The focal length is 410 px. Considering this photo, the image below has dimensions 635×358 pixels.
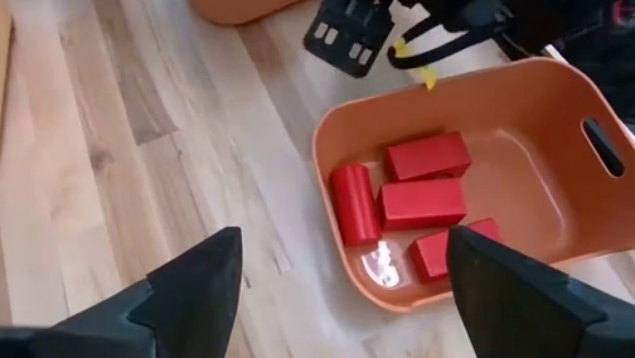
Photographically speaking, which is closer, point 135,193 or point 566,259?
point 566,259

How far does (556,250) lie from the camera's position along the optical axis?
12.56 inches

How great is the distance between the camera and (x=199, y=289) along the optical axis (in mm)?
74

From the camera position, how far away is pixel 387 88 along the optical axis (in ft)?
1.277

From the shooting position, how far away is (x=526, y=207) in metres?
0.334

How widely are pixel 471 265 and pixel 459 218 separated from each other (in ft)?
0.770

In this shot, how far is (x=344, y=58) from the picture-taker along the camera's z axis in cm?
30.3

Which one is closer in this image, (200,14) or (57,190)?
(57,190)

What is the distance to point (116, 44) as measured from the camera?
419mm

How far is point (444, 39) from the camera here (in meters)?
0.407

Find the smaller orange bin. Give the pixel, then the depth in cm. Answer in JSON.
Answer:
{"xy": [600, 218], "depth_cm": 30.0}

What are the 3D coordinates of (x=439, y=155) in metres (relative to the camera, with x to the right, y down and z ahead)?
(0.096, -0.019, 0.326)

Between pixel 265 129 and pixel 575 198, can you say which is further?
pixel 265 129

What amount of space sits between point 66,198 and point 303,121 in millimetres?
222

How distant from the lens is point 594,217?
306mm

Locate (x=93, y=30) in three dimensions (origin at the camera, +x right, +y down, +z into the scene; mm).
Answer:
(-242, -160, 428)

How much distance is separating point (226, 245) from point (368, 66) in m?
0.246

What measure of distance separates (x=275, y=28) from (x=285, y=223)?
21.1 cm
